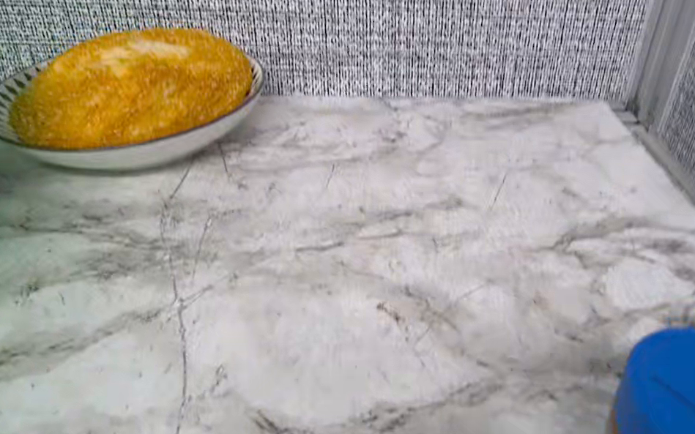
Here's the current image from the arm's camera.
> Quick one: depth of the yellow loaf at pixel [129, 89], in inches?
about 14.7in
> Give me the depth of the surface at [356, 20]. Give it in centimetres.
about 48.4cm
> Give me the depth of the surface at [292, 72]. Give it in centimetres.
about 52.0cm
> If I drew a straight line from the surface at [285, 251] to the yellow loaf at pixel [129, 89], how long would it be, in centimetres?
about 16.0cm
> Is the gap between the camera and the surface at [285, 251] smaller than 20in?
yes
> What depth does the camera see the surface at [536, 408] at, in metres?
about 0.226m
